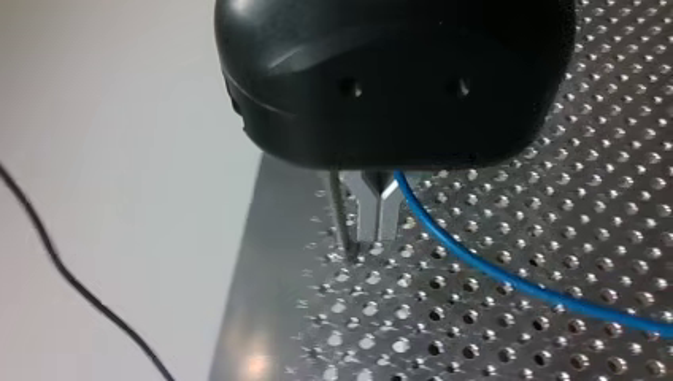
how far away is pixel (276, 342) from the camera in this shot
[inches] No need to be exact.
12 in
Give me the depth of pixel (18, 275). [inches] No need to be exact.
13 in
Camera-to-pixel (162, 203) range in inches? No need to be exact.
14 in
